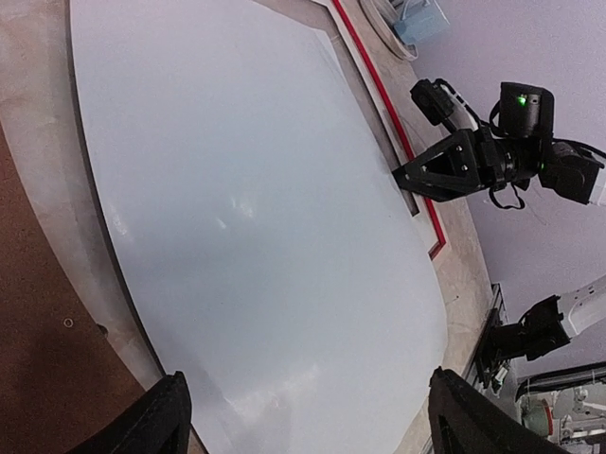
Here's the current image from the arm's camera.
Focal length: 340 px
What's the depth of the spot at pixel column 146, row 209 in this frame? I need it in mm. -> 156 millimetres from the camera.
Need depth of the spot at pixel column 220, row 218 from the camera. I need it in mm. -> It's 189 millimetres away.
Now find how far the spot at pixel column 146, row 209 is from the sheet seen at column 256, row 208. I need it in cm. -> The distance is about 7.4 centimetres.
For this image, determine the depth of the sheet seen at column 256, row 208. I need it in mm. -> It's about 211 millimetres away.
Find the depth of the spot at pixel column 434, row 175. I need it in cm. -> 32.1 centimetres.
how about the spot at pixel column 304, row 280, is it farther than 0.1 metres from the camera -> Yep
